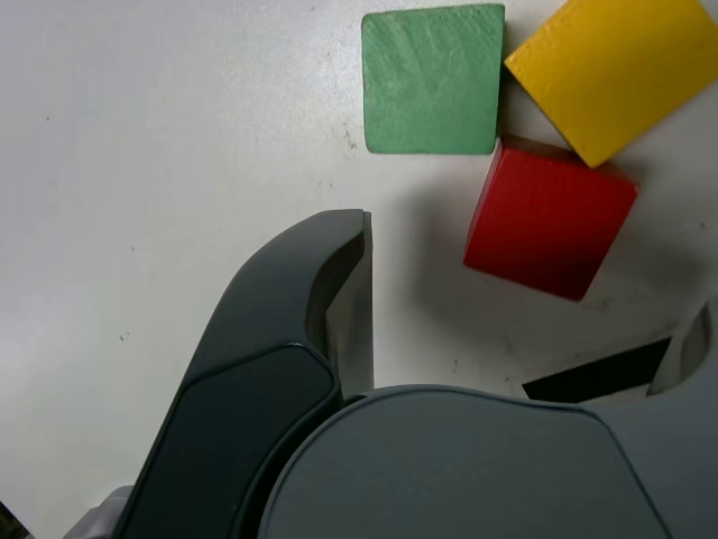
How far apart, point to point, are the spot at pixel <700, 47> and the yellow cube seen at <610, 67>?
1.9 centimetres.
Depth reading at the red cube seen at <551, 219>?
12.9 centimetres.
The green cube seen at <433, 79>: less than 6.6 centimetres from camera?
Nope.
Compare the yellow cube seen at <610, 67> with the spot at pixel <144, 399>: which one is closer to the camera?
The yellow cube seen at <610, 67>.
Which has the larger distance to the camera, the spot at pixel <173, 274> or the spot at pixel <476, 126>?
The spot at pixel <173, 274>.
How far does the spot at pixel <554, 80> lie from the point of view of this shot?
11.7 centimetres.
